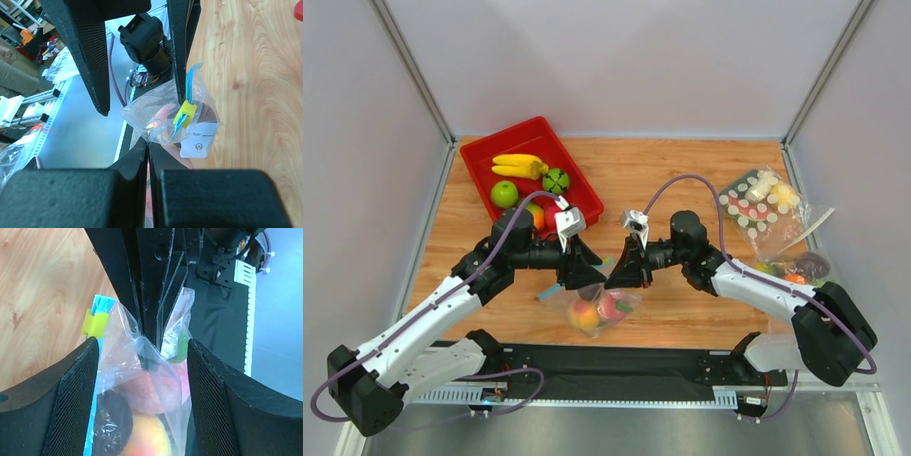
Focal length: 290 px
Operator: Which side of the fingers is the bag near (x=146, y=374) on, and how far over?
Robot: right by 0.1 inches
